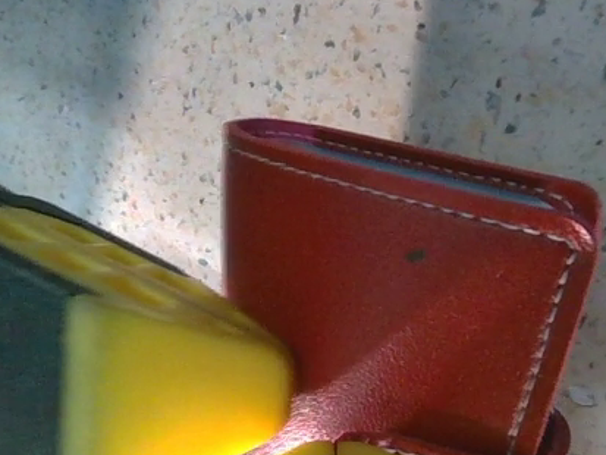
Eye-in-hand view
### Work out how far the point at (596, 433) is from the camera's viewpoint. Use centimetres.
10

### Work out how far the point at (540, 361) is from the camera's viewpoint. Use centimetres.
8

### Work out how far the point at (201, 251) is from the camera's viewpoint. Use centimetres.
18

